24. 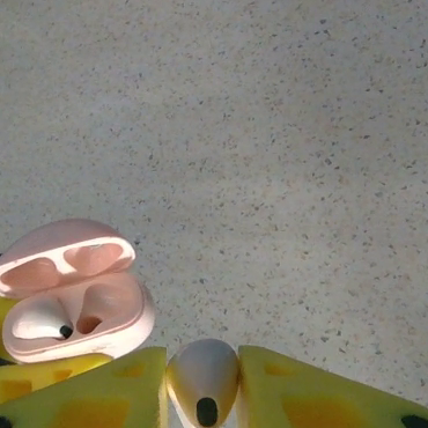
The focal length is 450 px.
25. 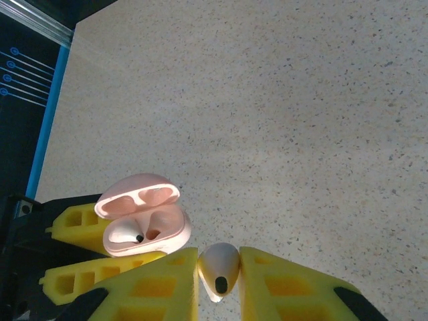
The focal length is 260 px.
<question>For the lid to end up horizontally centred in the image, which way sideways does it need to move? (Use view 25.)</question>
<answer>Right.</answer>
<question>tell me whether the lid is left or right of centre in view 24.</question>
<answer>Left.</answer>
